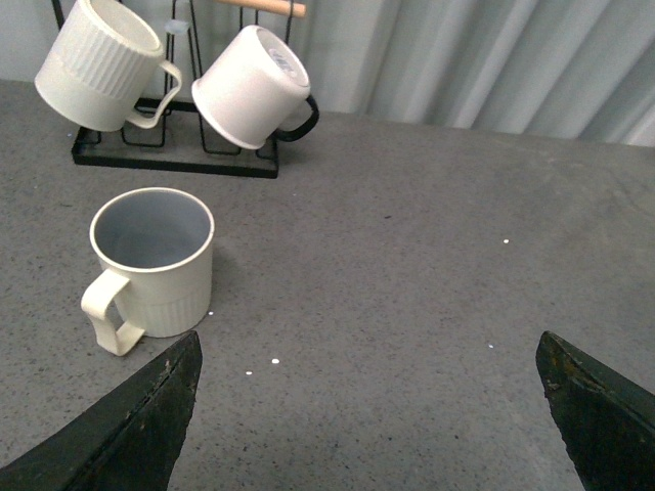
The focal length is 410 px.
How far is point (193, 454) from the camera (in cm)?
28.0
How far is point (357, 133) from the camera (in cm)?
62.0
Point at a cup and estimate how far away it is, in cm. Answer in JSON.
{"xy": [150, 235], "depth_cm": 33.3}
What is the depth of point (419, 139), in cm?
65.0
